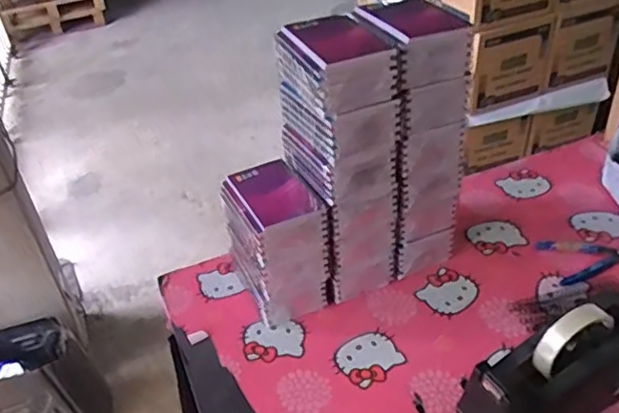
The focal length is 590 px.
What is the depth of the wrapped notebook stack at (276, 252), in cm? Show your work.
Edges: (257, 165), (307, 314)
Real size ≈ 20.6 cm
Size in pixels = sqrt((307 - 257)^2 + (314 - 165)^2) = 157 px
Depth = focal length * real size / size in pixels = 590 * 20.6 / 157 = 77.4 cm
